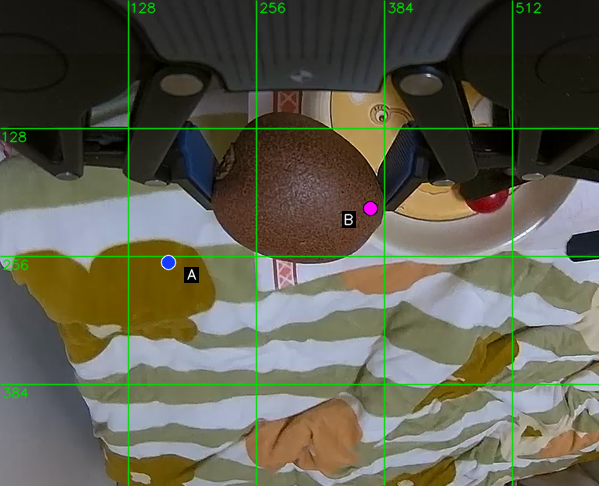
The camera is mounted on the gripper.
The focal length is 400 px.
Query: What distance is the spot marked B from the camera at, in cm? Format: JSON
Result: {"result_cm": 12.5}
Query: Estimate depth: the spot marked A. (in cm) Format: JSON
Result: {"result_cm": 40.2}
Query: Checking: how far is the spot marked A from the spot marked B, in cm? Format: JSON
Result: {"result_cm": 31.9}
